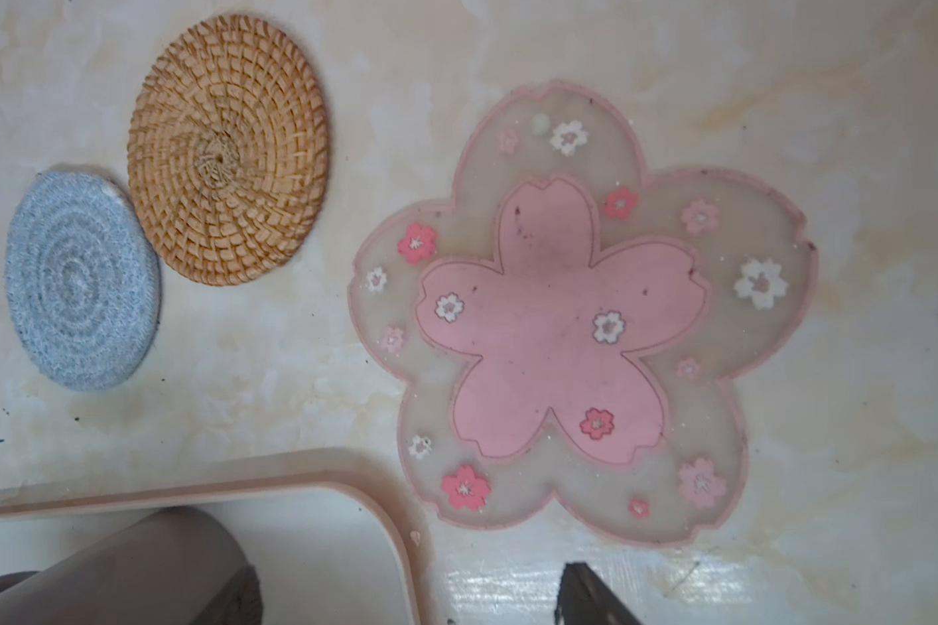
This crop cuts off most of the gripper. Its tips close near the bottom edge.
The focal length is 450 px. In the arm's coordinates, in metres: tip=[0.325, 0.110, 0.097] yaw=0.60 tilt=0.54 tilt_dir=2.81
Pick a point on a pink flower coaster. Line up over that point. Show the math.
Pink flower coaster: at (569, 302)
Where the gripper would land: (476, 464)
Offset right in the picture ≈ 0.033 m
Offset up in the picture ≈ 0.059 m
Picture right, in the arm's axes = (cos(yaw), sin(yaw)) = (cos(0.60), sin(0.60)) = (0.825, 0.565)
Picture up, in the arm's axes = (-sin(yaw), cos(yaw)) = (-0.565, 0.825)
Move = offset right × picture right + offset up × picture up = 0.033 × (0.825, 0.565) + 0.059 × (-0.565, 0.825) = (-0.006, 0.067) m
Goal = tip + move = (0.325, 0.110) + (-0.006, 0.067) = (0.319, 0.177) m
Distance to move = √((-0.006)² + 0.067²) = 0.067 m
Lined up already (within 0.02 m)? 0.067 ≥ 0.02, so no
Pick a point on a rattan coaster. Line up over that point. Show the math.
Rattan coaster: at (228, 125)
Where the gripper would land: (476, 464)
Offset right in the picture ≈ -0.108 m
Offset up in the picture ≈ 0.132 m
Picture right, in the arm's axes = (cos(yaw), sin(yaw)) = (cos(0.60), sin(0.60)) = (0.825, 0.565)
Picture up, in the arm's axes = (-sin(yaw), cos(yaw)) = (-0.565, 0.825)
Move = offset right × picture right + offset up × picture up = -0.108 × (0.825, 0.565) + 0.132 × (-0.565, 0.825) = (-0.164, 0.048) m
Goal = tip + move = (0.325, 0.110) + (-0.164, 0.048) = (0.161, 0.158) m
Distance to move = √((-0.164)² + 0.048²) = 0.171 m
Lined up already (within 0.02 m)? 0.171 ≥ 0.02, so no
